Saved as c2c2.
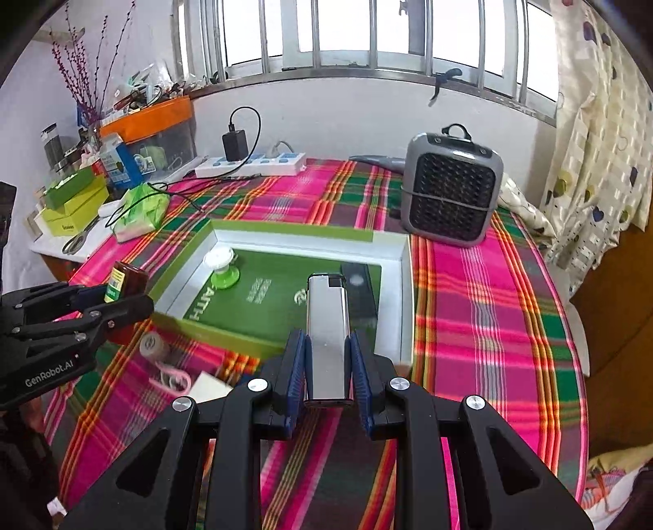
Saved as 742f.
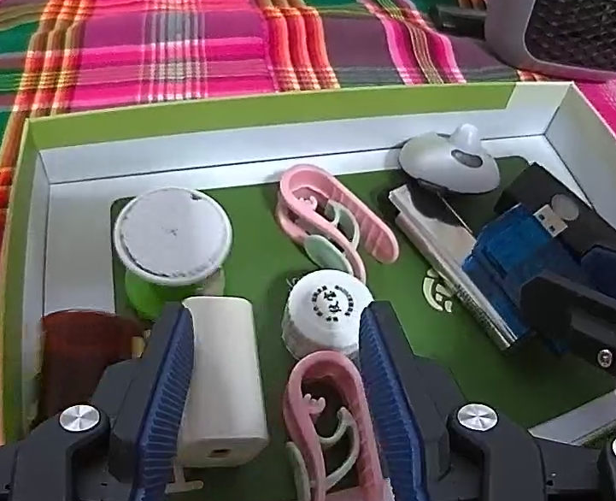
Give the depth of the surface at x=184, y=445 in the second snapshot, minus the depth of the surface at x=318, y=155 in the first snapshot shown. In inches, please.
-20.1

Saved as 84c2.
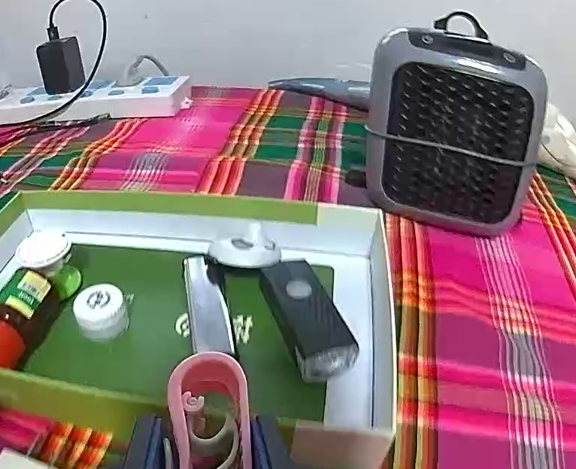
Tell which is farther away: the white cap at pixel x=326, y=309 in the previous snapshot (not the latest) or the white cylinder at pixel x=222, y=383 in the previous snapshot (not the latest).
white cap

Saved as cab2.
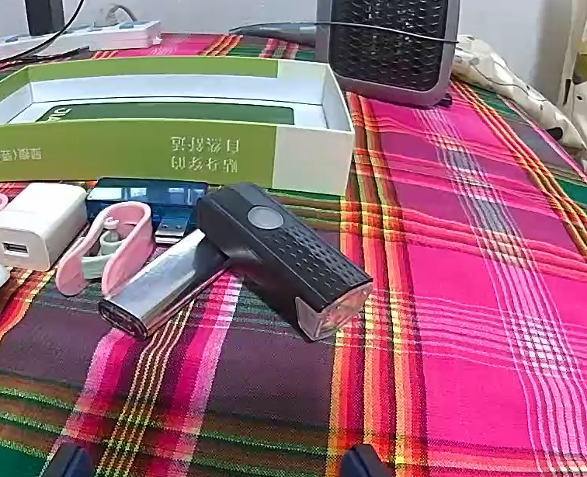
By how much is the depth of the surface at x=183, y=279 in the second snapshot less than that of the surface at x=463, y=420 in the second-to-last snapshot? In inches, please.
2.1

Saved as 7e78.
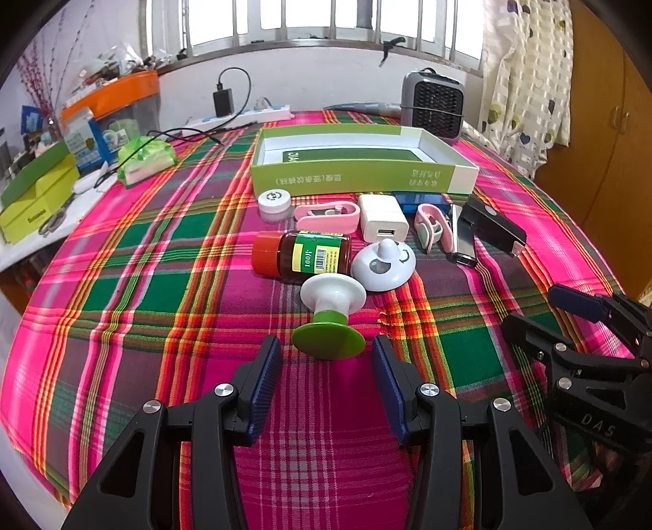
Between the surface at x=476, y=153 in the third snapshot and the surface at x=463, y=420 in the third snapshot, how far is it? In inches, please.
6.3

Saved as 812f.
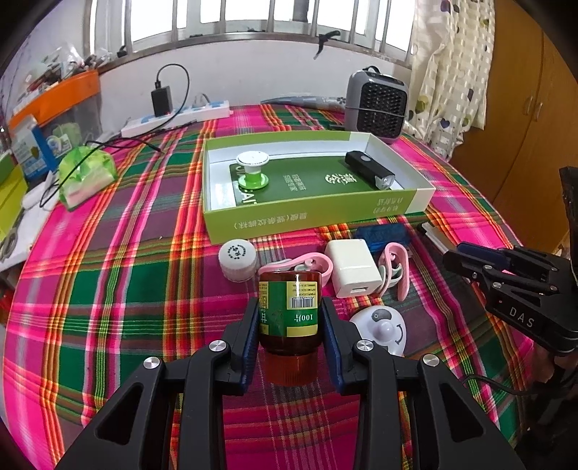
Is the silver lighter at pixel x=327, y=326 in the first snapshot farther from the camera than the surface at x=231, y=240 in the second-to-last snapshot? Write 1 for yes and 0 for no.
0

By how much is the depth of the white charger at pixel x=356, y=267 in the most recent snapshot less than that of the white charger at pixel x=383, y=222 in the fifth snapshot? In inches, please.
0.9

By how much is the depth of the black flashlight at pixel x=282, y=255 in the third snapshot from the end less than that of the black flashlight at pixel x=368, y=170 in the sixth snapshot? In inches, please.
3.4

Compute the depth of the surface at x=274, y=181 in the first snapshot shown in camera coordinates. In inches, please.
17.4

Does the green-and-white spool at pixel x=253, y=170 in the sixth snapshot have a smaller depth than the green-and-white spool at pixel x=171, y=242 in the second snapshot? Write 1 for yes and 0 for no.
0

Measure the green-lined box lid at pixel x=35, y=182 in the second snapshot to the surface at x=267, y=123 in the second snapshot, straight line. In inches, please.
3.5

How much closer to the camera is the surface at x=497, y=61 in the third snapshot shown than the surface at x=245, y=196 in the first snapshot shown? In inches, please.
5.8

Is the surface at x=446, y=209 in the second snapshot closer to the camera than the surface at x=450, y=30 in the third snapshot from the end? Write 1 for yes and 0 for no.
1

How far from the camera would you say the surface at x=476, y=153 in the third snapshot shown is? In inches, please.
10.7

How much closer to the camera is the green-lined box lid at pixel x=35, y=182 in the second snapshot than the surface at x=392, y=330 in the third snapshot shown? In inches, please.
1.0

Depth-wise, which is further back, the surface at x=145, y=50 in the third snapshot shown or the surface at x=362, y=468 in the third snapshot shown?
surface at x=145, y=50 in the third snapshot shown

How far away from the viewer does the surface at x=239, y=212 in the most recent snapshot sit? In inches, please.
6.2

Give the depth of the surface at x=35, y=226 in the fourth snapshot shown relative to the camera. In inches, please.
6.6

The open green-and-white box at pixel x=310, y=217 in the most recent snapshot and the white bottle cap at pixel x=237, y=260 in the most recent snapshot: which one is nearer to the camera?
white bottle cap

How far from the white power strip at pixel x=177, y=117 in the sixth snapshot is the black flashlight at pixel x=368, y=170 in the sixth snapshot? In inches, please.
15.5

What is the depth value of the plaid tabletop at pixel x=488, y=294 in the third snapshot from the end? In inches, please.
7.5

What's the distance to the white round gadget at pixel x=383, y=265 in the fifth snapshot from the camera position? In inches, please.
5.5

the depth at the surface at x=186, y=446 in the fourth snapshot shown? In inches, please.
4.6

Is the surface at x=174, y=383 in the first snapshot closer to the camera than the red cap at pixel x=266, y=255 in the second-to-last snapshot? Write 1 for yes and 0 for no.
0

